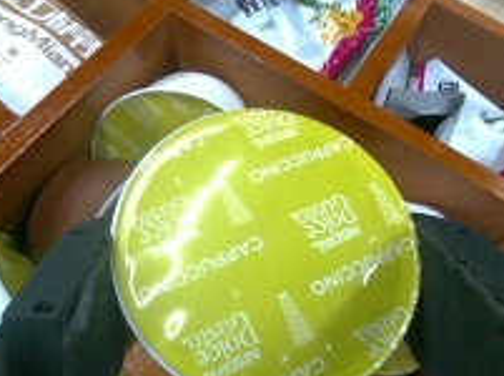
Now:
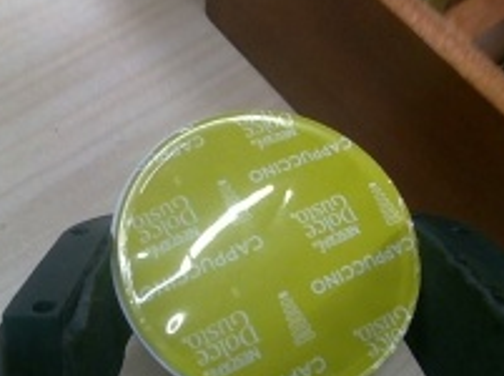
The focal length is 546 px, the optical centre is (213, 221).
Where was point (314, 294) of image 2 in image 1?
moved
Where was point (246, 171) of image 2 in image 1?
moved
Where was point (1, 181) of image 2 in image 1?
out of view
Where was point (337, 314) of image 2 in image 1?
moved
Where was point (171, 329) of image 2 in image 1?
moved
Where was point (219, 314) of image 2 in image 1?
moved
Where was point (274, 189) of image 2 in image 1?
moved
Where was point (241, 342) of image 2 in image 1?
moved
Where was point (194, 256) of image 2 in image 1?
moved
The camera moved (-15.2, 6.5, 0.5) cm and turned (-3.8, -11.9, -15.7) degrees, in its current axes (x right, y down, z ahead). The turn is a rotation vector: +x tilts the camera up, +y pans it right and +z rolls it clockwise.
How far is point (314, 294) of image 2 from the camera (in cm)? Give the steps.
Match in image 1: it moved, so can't triangulate
Estimated depth ~ 8.6 cm
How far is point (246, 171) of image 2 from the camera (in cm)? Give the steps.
Match in image 1: it moved, so can't triangulate
Estimated depth ~ 9.1 cm
